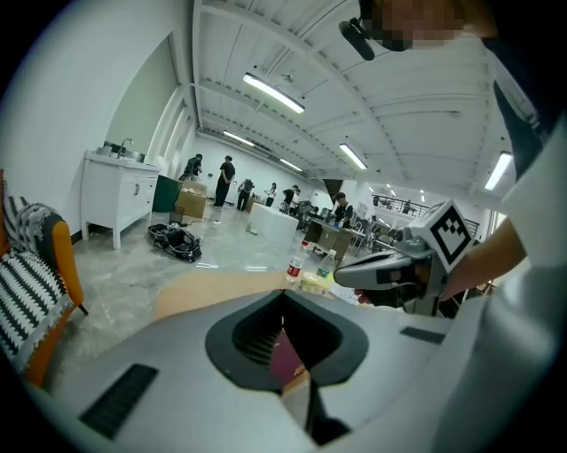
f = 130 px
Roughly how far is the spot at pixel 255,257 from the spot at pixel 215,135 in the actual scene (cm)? ~516.7 cm
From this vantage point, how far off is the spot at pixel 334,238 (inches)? Roughly 88.6 in from the viewpoint.
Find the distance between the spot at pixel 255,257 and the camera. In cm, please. The depth is 179.8 cm.
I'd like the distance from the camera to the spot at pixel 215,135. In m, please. Close to 4.217 m.
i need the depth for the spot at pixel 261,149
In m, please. Maybe 4.805 m.
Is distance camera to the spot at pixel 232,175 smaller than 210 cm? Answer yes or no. no
